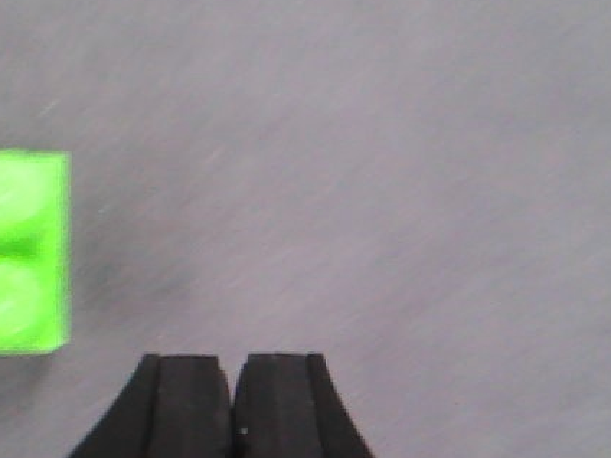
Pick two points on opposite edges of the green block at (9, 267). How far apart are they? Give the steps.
Actual size ≈ 6.2 cm
Edges: (9, 150), (9, 353)
Apparent size = 353 - 150 = 203 px
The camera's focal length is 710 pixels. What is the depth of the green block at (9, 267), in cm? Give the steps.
Distance from the camera = focal length · actual size / apparent size = 710 · 6.2 / 203 = 21.7 cm
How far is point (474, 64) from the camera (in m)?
0.31
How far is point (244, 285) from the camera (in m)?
0.28
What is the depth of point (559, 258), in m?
0.31
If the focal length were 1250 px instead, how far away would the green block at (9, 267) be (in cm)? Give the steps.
Distance from the camera = focal length · actual size / apparent size = 1250 · 6.2 / 203 = 38.2 cm
